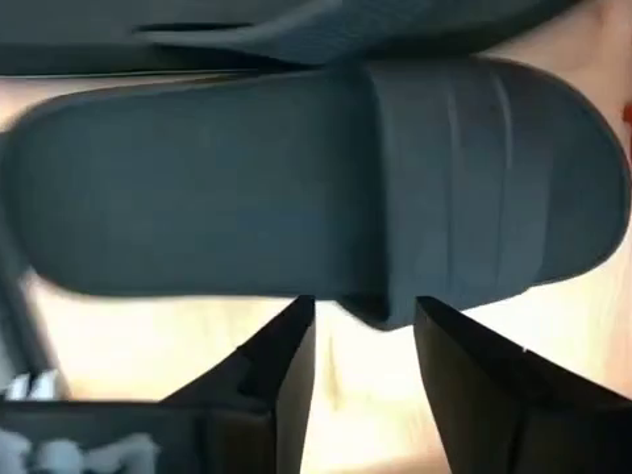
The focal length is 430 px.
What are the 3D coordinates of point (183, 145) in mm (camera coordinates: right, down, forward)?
(-53, -36, 170)

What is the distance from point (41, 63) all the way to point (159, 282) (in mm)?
96

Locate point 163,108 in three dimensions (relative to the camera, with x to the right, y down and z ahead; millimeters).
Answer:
(-59, -50, 167)

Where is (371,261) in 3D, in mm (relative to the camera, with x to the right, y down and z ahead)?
(24, 10, 180)

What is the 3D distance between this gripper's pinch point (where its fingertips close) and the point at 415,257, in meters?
0.055

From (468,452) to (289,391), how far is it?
0.035 metres

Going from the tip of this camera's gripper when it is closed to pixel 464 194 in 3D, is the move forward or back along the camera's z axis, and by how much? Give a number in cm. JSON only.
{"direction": "forward", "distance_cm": 4.7}

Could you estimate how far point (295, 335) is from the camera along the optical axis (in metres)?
0.081

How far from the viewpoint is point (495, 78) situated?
153 mm

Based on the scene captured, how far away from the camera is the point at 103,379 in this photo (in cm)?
20.7

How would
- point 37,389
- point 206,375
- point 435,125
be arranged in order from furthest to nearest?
point 37,389, point 435,125, point 206,375

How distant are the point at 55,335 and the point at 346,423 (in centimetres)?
15.3

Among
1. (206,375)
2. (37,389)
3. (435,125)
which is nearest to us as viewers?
(206,375)

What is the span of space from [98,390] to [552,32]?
271 mm

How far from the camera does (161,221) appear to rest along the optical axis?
6.89 inches

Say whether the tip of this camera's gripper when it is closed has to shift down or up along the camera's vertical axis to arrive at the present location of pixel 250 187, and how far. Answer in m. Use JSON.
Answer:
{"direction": "up", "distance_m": 0.039}

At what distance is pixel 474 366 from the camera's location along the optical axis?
7.1cm

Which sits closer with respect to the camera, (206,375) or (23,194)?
(206,375)

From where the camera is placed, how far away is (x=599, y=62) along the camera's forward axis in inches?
7.63

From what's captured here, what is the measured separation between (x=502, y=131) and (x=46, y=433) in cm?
16.0

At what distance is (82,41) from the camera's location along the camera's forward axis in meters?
0.158

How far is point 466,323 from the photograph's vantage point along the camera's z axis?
0.285 feet

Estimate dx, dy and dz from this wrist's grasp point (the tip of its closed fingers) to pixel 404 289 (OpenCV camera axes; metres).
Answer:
(0.021, 0.001, 0.050)

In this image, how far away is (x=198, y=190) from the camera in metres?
0.174

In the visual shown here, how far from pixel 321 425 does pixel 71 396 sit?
127 mm

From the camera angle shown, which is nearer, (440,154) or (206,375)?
(206,375)
